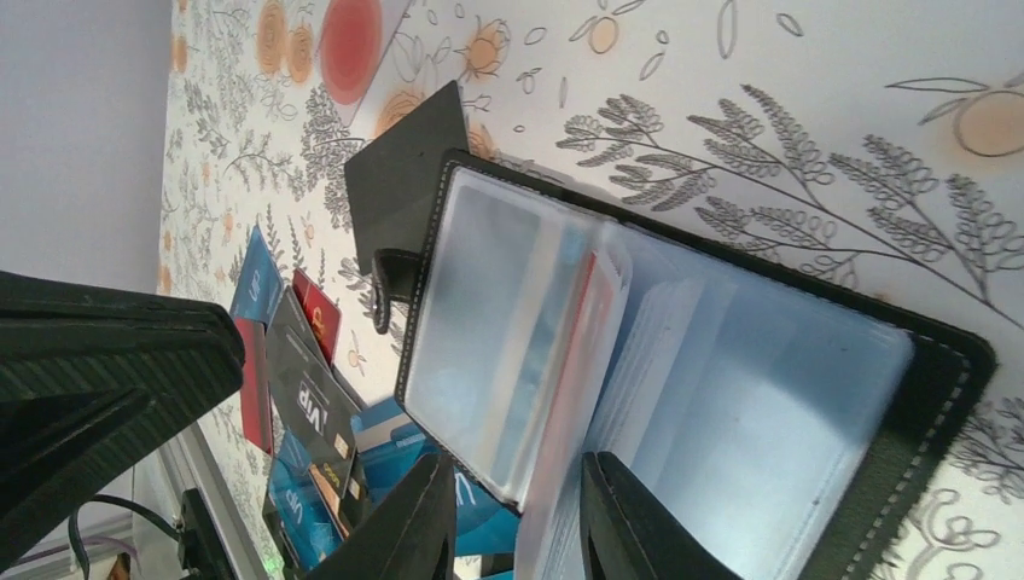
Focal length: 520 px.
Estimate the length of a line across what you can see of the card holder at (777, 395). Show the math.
True size ~ 15.7 cm
Opposite edges: (406, 333), (906, 512)
Size in pixels = sqrt((906 - 406)**2 + (512 - 333)**2) = 531 px
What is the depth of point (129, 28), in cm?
42.6
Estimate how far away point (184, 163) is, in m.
0.417
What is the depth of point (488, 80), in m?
0.172
